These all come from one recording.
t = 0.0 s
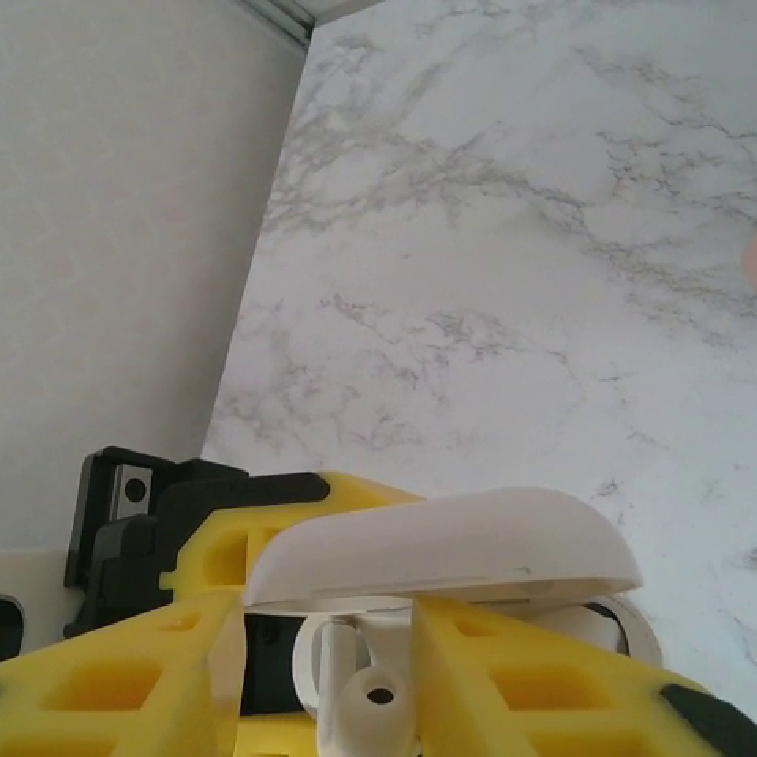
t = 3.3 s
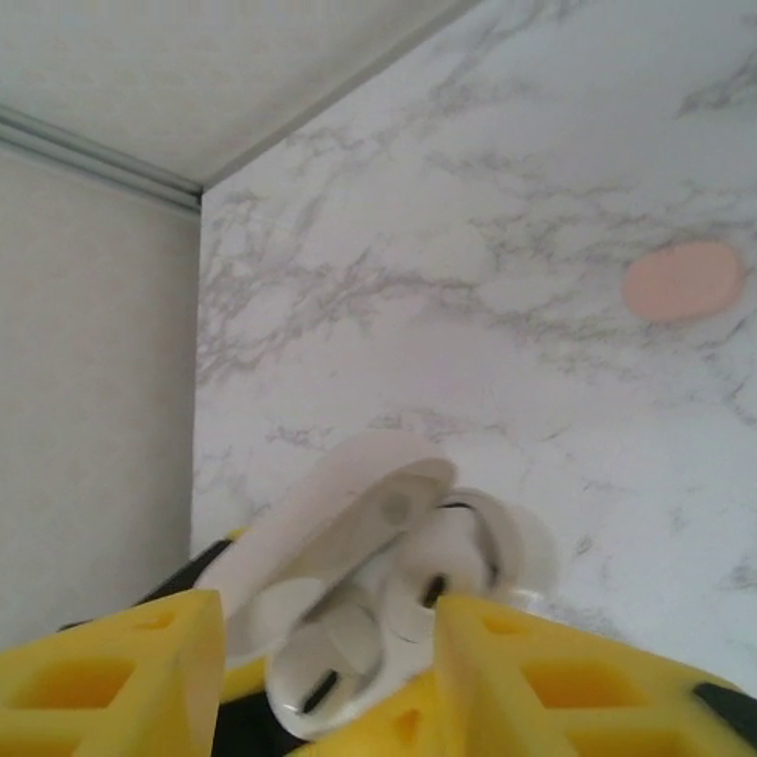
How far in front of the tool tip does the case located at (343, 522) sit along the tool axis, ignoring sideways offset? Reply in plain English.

The forward offset of the case located at (343, 522) from the gripper's fingertips along the approach axis is 0.4 inches.

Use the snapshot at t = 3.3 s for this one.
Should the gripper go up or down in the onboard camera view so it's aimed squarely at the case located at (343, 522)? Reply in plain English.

Judging by the wrist camera, the tool tip reaches alignment with the case located at (343, 522) by moving up.

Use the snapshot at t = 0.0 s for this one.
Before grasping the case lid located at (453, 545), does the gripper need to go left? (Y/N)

N

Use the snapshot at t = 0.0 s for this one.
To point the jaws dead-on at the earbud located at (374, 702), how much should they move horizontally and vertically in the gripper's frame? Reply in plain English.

The sideways and vertical offset from the gripper's axis to the earbud located at (374, 702) is 0.3 inches to the right and 0.5 inches down.

